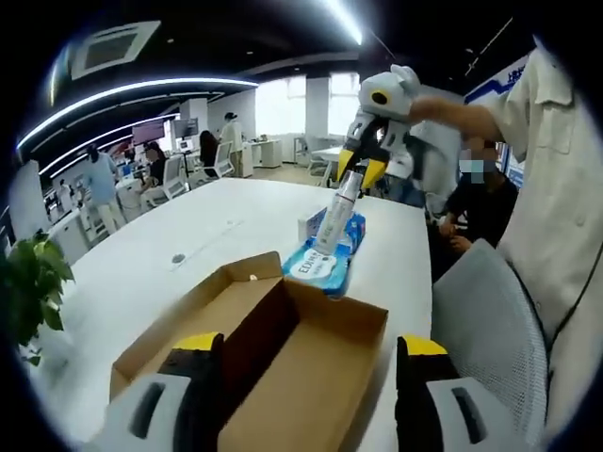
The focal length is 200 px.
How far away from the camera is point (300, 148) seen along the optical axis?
4.463 meters

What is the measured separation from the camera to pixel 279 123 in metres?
4.303

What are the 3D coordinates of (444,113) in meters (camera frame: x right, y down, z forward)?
(0.247, -0.245, 0.243)

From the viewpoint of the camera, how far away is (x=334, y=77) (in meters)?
3.324

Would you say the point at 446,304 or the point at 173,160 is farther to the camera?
the point at 173,160

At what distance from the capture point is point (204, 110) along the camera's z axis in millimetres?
4371

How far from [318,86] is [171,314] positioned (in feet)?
16.665

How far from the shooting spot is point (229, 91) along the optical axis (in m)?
4.123

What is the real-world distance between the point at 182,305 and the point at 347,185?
32.7cm

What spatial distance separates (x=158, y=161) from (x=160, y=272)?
2.385 metres

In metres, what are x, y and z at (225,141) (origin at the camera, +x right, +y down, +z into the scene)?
(-1.462, -1.780, 2.837)

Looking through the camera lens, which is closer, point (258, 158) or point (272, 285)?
point (272, 285)

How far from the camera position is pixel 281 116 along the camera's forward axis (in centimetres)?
419.8

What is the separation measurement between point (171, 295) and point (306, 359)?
316mm

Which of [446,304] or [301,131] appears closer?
[446,304]

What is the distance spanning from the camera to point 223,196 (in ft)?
2.749

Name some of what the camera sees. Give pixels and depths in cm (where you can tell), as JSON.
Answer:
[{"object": "clear bottle", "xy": [336, 210]}, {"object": "blue wipes pack", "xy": [323, 263], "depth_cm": 38.9}, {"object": "white table", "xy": [170, 254], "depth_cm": 46.3}, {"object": "mesh chair", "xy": [490, 325]}]

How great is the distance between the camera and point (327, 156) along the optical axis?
6.974 ft
